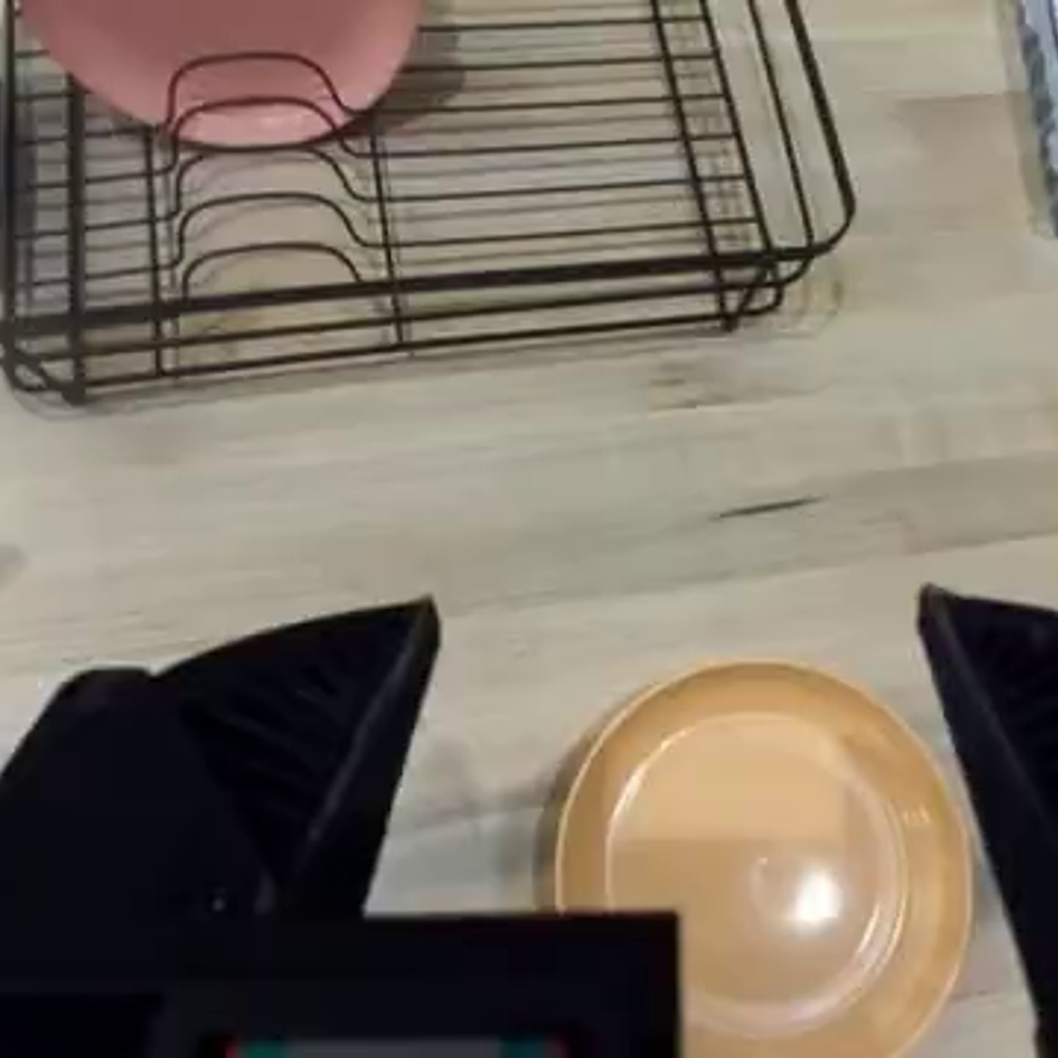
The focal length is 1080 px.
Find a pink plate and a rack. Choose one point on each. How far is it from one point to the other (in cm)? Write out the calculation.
Pink plate: pixel (174, 57), depth ≈ 52.4 cm
Rack: pixel (586, 186), depth ≈ 58.0 cm
Difference across the image ≈ 20.2 cm
Depth difference = 58.0 - 52.4 = 5.6 cm
Straight-line distance = √(difference across the image² + depth difference²) = √(20.2² + 5.6²) = 21.0 cm
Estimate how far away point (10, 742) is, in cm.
45.0
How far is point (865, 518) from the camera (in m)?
0.535
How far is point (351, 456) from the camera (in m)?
0.511
